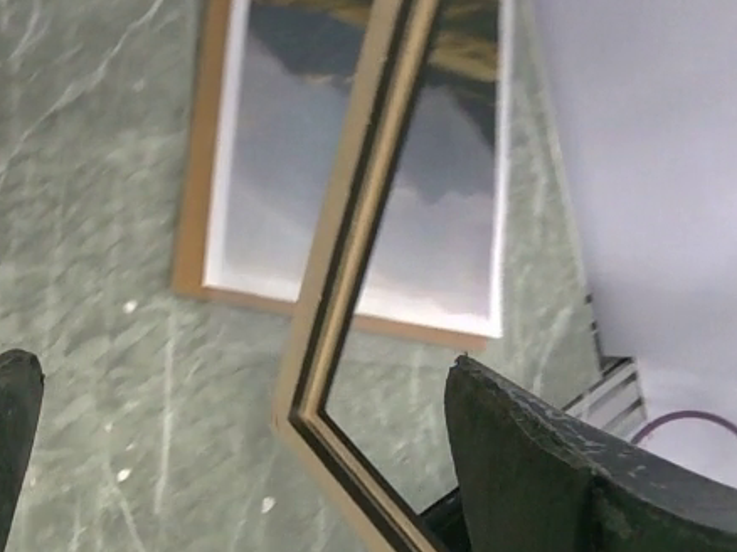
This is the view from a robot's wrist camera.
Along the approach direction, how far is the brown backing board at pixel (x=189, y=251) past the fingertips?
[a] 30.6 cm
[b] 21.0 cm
b
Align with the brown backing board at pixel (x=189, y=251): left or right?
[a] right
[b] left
b
